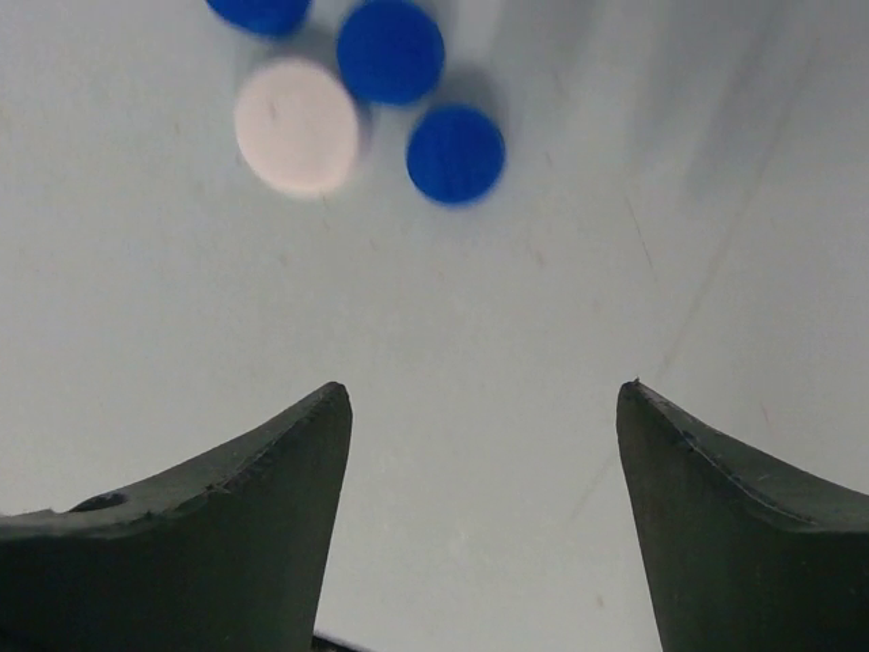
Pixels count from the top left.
(1) Dragging the mouse pointer from the white cap at (298, 125) to the blue caps in this image, which way would it move, right or left?
Solution: right
(2) Suppose a tracker confused the two and placed the white cap at (298, 125) at the blue caps's location. In the image, is its error toward the left or right?
Solution: right
